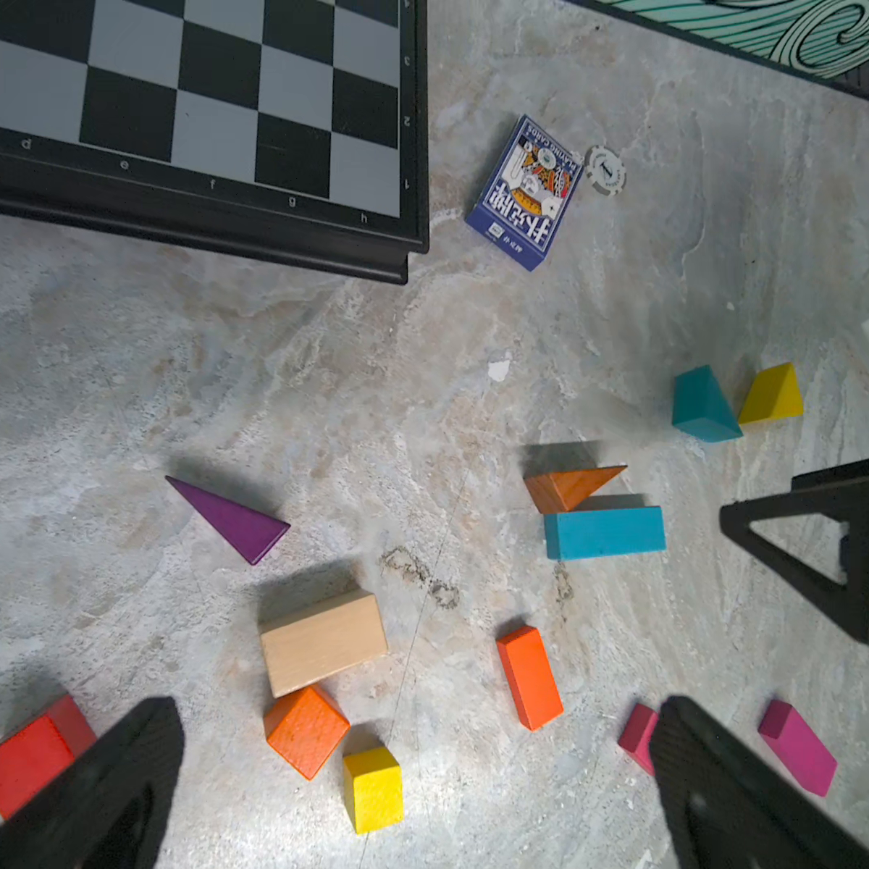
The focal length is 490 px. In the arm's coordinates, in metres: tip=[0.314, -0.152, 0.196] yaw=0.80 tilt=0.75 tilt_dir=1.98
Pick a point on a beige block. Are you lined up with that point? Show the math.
Beige block: pixel (324, 639)
Where the gripper would land if lowered straight down: (306, 621)
Error right in the image: about 0.009 m
Error up in the image: about -0.009 m
Image right, in the arm's axes = (cos(yaw), sin(yaw)) = (cos(0.80), sin(0.80)) = (0.697, 0.717)
Image up, in the arm's axes = (-sin(yaw), cos(yaw)) = (-0.717, 0.697)
Move = error right * image right + error up * image up = 0.009 * (0.697, 0.717) + (-0.009) * (-0.717, 0.697) = (0.013, 0.000) m
Target = tip + move = (0.314, -0.152) + (0.013, 0.000) = (0.327, -0.152) m
Distance to move = sqrt(0.013^2 + 0.000^2) = 0.013 m
Lined up (within 0.02 m)? 0.013 < 0.02, so yes
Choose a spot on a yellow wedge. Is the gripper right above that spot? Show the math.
Yellow wedge: pixel (771, 394)
Where the gripper would land if lowered straight down: (306, 621)
Error right in the image: about 0.363 m
Error up in the image: about 0.144 m
Image right, in the arm's axes = (cos(yaw), sin(yaw)) = (cos(0.80), sin(0.80)) = (0.697, 0.717)
Image up, in the arm's axes = (-sin(yaw), cos(yaw)) = (-0.717, 0.697)
Move = error right * image right + error up * image up = 0.363 * (0.697, 0.717) + 0.144 * (-0.717, 0.697) = (0.150, 0.361) m
Target = tip + move = (0.314, -0.152) + (0.150, 0.361) = (0.464, 0.209) m
Distance to move = sqrt(0.150^2 + 0.361^2) = 0.391 m
Lined up (within 0.02 m)? 0.391 >= 0.02, so no
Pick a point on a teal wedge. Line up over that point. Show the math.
Teal wedge: pixel (702, 407)
Where the gripper would land if lowered straight down: (306, 621)
Error right in the image: about 0.280 m
Error up in the image: about 0.126 m
Image right, in the arm's axes = (cos(yaw), sin(yaw)) = (cos(0.80), sin(0.80)) = (0.697, 0.717)
Image up, in the arm's axes = (-sin(yaw), cos(yaw)) = (-0.717, 0.697)
Move = error right * image right + error up * image up = 0.280 * (0.697, 0.717) + 0.126 * (-0.717, 0.697) = (0.105, 0.289) m
Target = tip + move = (0.314, -0.152) + (0.105, 0.289) = (0.419, 0.137) m
Distance to move = sqrt(0.105^2 + 0.289^2) = 0.307 m
Lined up before the move (within 0.02 m)? 0.307 >= 0.02, so no
